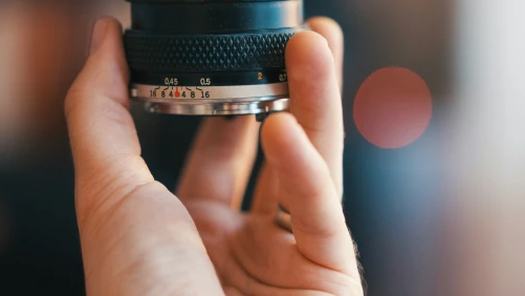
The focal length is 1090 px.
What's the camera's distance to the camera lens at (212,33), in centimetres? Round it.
37 centimeters.

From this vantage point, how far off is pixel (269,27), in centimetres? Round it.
37 centimeters.

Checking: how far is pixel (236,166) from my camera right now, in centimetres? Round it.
45 centimeters.

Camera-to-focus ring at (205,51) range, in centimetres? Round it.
37 centimeters.

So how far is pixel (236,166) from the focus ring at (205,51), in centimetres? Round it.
10 centimeters.

